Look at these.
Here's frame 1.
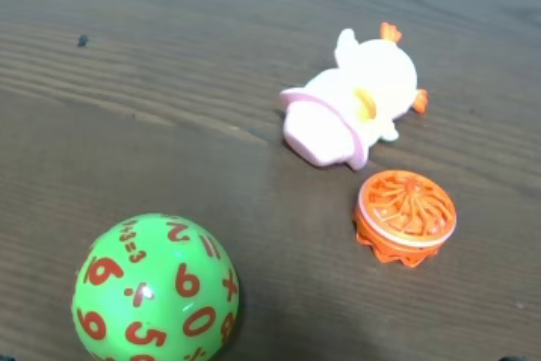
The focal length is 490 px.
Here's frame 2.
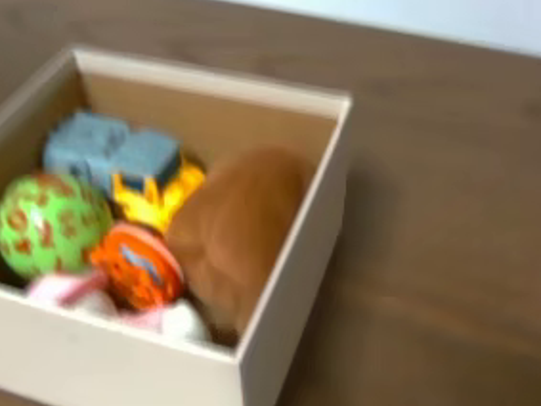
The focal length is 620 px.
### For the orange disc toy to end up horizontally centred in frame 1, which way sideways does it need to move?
left

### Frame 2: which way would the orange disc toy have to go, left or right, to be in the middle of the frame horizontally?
right

